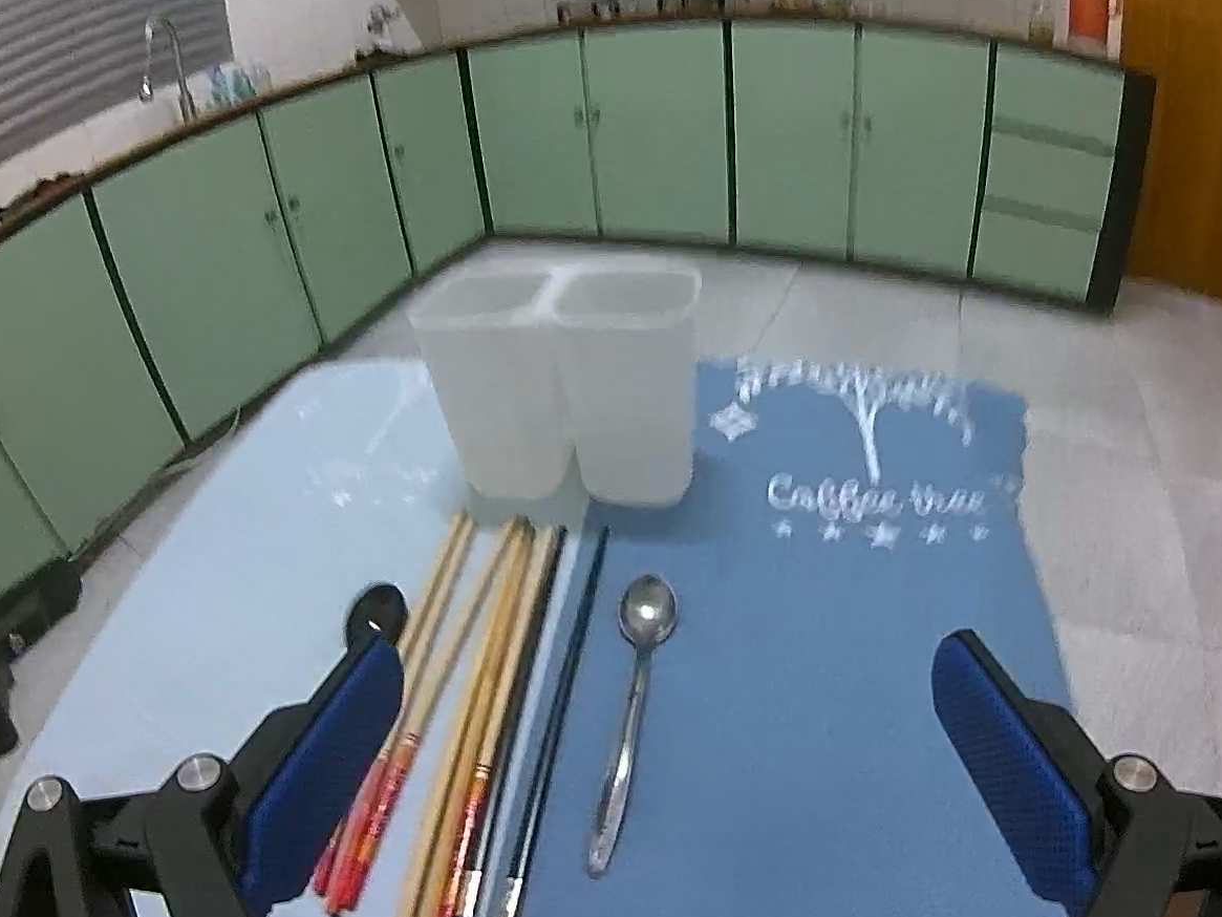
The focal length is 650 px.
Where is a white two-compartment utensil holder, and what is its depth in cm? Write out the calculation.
Position in the image: (567, 395)
Opposite edges: (431, 375), (695, 387)
Apparent size = sqrt((695 - 431)**2 + (387 - 375)**2) = 264 px
Real size ~ 14.3 cm
Distance = focal length * real size / apparent size = 650 * 14.3 / 264 = 35.2 cm
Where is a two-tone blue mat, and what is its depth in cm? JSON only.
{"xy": [804, 720], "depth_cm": 26.3}
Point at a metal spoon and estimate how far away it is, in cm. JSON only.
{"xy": [636, 699], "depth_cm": 27.3}
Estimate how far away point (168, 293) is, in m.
1.12
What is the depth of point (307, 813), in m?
0.07
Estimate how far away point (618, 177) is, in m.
1.94
